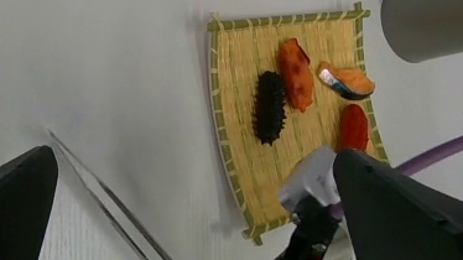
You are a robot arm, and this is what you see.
1. Looking at this frame, how far are the fingertips from the food @ (292,60)?
36.6 centimeters
